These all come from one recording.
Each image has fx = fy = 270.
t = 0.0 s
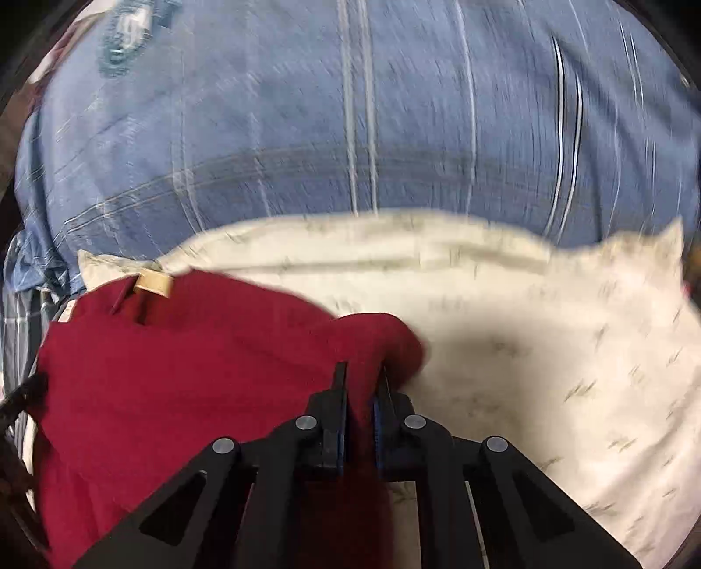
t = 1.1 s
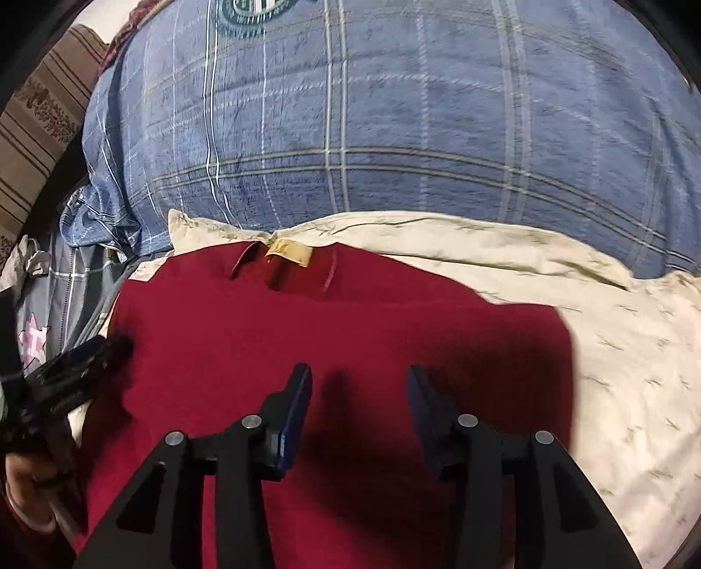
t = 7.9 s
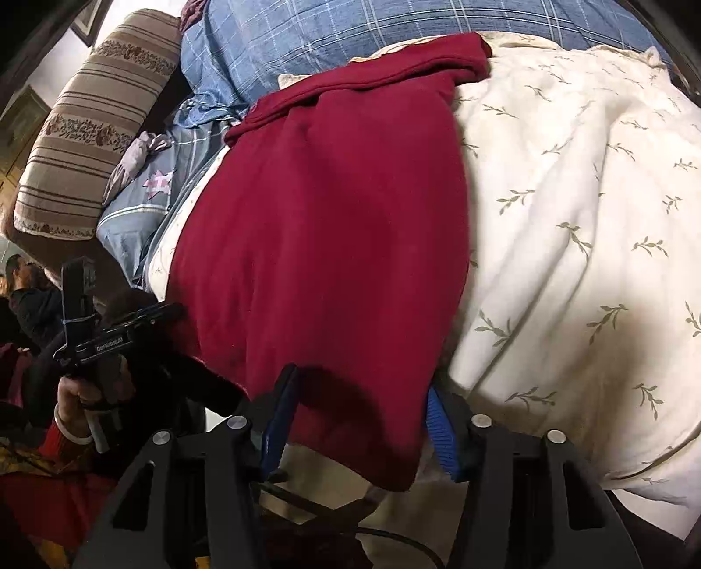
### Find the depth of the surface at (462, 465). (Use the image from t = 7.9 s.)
2.4 in

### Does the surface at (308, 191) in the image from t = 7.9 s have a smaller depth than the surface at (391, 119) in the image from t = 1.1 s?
Yes

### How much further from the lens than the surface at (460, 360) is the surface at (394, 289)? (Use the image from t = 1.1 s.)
2.6 in

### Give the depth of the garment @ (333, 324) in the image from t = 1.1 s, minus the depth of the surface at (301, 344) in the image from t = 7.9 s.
1.0 in

